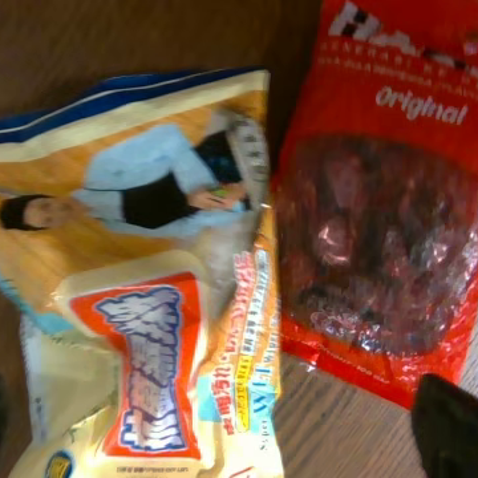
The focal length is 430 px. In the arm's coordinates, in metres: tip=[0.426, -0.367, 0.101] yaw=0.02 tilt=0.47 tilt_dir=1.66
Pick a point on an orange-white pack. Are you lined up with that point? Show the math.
Orange-white pack: pixel (49, 181)
Going straight down, the gripper lands at: (216, 319)
Error right in the image ≈ -0.062 m
Error up in the image ≈ 0.058 m
Image right, in the arm's axes = (cos(yaw), sin(yaw)) = (cos(0.02), sin(0.02)) = (1.000, 0.020)
Image up, in the arm's axes = (-sin(yaw), cos(yaw)) = (-0.020, 1.000)
Move = error right × image right + error up × image up = -0.062 × (1.000, 0.020) + 0.058 × (-0.020, 1.000) = (-0.063, 0.057) m
Target = tip + move = (0.426, -0.367) + (-0.063, 0.057) = (0.363, -0.310) m
Distance to move = √((-0.063)² + 0.057²) = 0.085 m
Lined up (within 0.02 m)? 0.085 ≥ 0.02, so no
